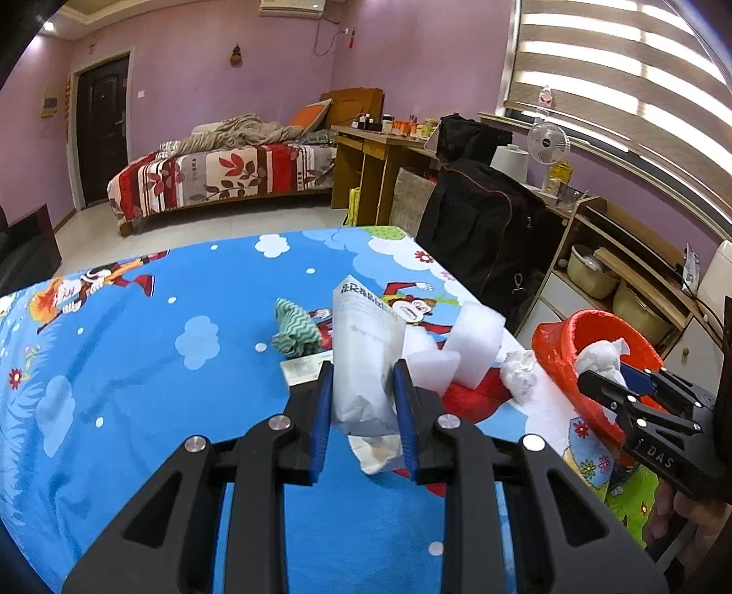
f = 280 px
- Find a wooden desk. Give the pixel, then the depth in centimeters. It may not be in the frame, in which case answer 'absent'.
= (379,155), 143 cm
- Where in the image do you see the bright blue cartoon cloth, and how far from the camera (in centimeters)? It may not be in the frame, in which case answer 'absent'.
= (137,356), 24 cm
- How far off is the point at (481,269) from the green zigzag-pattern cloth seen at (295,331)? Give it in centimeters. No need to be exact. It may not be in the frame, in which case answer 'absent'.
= 77
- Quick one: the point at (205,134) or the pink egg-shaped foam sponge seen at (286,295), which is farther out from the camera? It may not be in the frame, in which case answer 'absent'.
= absent
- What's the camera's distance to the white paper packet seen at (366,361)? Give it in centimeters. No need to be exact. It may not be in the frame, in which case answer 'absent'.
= 11
